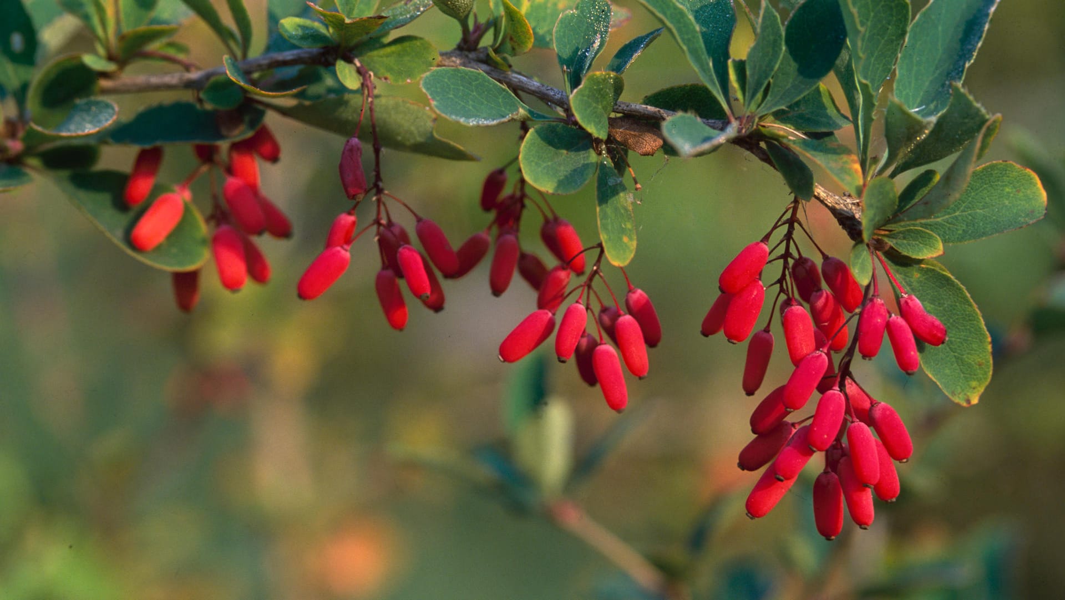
Determine the physical width of the hanging berry cluster located at (x=820, y=376). (in metres) Reply in plain English.
=> 0.028 m wide.
How long is the green leaf located at (x=390, y=123) in reality (metres)? Reply in plain English.
=> Probably 0.031 m.
How long is it, the hanging berry cluster located at (x=820, y=376) (metres)? Reply in plain English.
=> around 0.045 m
Report the depth value at the hanging berry cluster located at (x=820, y=376). (in metres) Reply in plain English.
=> 0.147 m or so.
